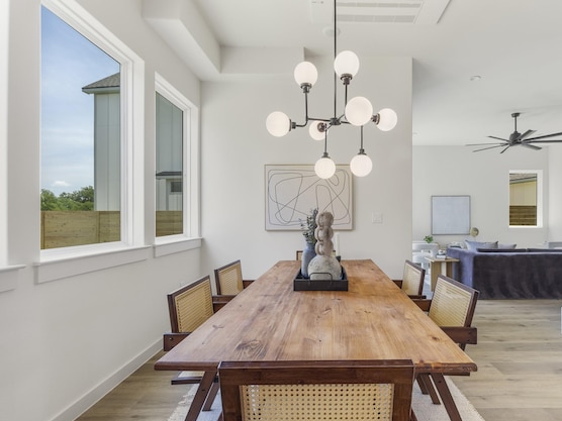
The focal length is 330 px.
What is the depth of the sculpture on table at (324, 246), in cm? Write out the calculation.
Endpoints: (324, 211), (324, 279)
Real span ≈ 38.7 cm
Span in the image = 279 − 211 = 68 px
Depth = focal length × real span / span in the image = 330 × 38.7 / 68 = 187.8 cm
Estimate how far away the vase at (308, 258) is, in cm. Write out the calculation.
Endpoints: (311, 243), (305, 277)
Real span ≈ 21.9 cm
Span in the image = √((311 − 305)² + (277 − 243)²) = 35 px
Depth = focal length × real span / span in the image = 330 × 21.9 / 35 = 206.5 cm
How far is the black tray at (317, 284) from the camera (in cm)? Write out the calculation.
Endpoints: (294, 279), (348, 279)
Real span ≈ 30.2 cm
Span in the image = 348 − 294 = 54 px
Depth = focal length × real span / span in the image = 330 × 30.2 / 54 = 184.6 cm
